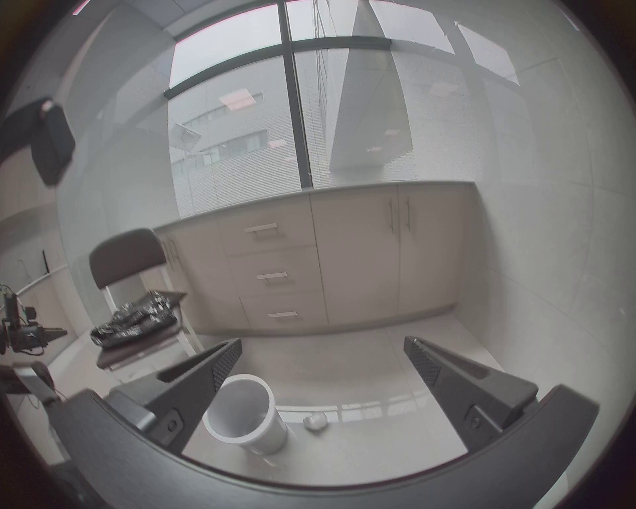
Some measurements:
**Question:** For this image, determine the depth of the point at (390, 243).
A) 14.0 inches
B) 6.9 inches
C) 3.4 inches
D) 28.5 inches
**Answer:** D) 28.5 inches

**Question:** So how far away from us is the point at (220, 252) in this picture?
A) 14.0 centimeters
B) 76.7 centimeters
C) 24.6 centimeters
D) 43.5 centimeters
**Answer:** B) 76.7 centimeters

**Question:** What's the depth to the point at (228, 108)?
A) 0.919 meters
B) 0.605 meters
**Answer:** A) 0.919 meters

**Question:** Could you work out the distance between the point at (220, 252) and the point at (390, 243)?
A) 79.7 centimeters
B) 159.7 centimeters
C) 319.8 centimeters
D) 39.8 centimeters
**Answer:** A) 79.7 centimeters

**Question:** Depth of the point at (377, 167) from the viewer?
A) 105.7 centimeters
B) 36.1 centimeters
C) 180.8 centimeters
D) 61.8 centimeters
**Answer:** A) 105.7 centimeters

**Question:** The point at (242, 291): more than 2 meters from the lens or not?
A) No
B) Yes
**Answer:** A) No

